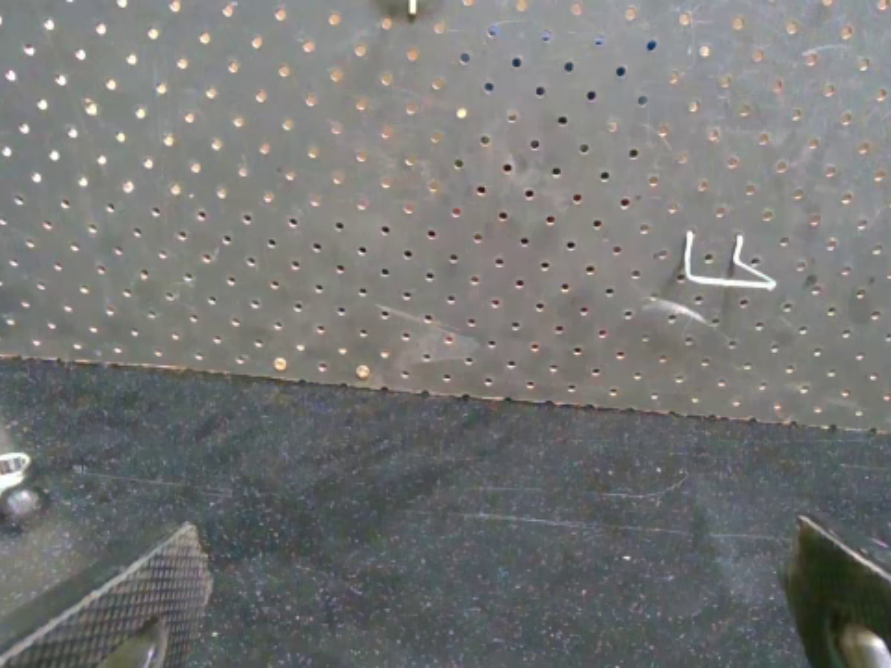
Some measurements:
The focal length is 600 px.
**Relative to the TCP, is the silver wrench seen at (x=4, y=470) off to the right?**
no

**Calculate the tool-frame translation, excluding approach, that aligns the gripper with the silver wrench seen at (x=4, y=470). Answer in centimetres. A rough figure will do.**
left 25 centimeters, down 12 centimeters

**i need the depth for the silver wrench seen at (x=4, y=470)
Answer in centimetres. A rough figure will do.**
around 30 centimeters

